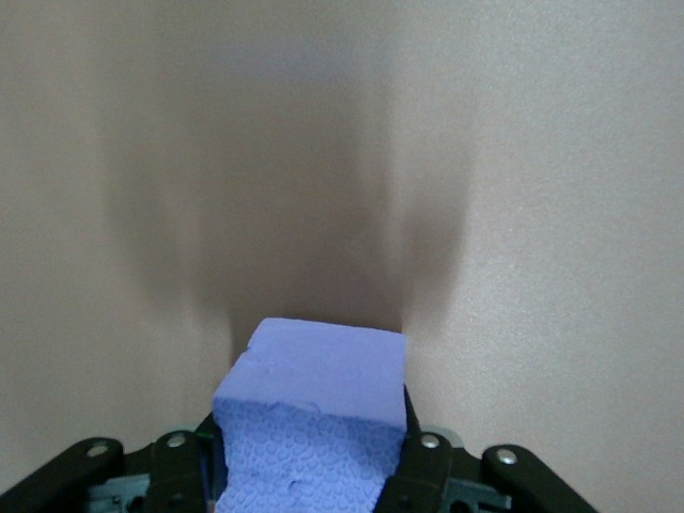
1. Between point x=237, y=310 and point x=389, y=143, what's closest to the camera?
point x=389, y=143
